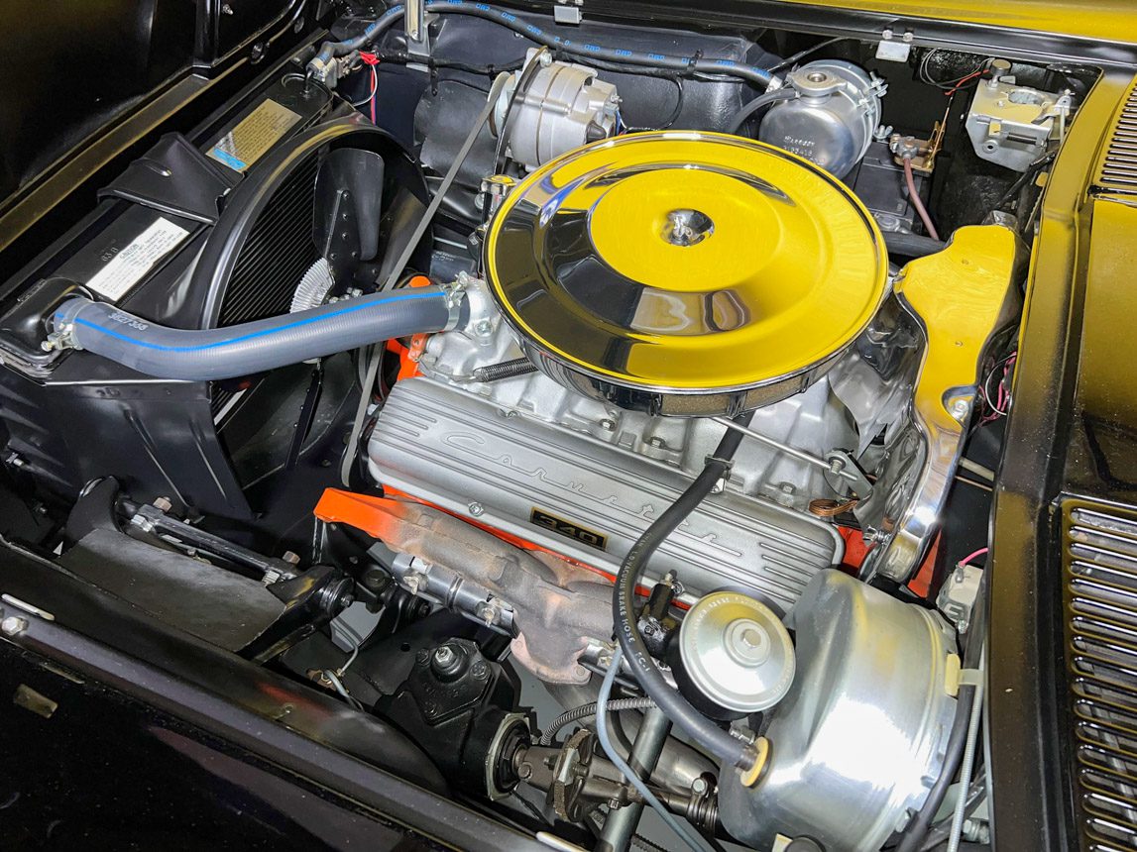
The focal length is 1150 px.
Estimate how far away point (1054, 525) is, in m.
0.853
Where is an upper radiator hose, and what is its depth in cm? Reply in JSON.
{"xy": [252, 338], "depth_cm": 105.0}
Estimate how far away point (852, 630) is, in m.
0.874
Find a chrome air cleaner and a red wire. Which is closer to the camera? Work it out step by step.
Chrome air cleaner: pixel (686, 271), depth ≈ 101.5 cm
Red wire: pixel (373, 80), depth ≈ 149.8 cm
Depths: 101.5 < 149.8
Answer: chrome air cleaner
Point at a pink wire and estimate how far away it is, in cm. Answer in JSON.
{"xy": [918, 200], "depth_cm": 137.0}
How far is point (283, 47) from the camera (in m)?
1.376
